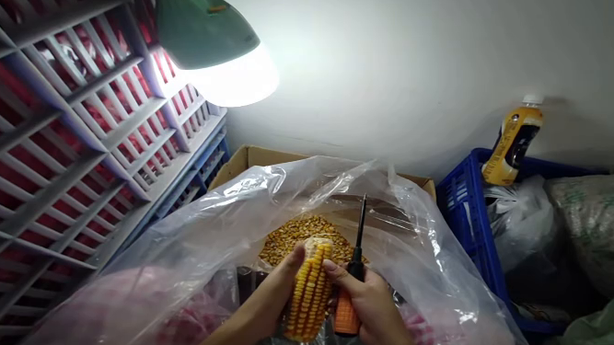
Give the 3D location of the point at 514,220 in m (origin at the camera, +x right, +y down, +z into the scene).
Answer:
(0.380, 0.115, 0.469)

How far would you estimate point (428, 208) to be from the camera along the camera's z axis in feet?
1.291

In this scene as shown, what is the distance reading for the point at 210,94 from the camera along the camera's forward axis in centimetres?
39.6

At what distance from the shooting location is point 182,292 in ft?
0.871

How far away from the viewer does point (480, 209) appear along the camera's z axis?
466 millimetres

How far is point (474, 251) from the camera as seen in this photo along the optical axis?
0.445 m

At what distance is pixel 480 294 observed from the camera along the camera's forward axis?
27.0cm

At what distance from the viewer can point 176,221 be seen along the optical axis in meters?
0.285

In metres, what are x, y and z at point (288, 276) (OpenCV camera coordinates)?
(-0.017, 0.132, 0.271)

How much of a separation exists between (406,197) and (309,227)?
0.351 metres

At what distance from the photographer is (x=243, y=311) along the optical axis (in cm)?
26.6

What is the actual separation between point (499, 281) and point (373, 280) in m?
0.224

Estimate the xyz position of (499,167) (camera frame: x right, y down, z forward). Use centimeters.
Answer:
(37.2, -1.3, 51.0)

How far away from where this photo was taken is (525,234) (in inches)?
17.68
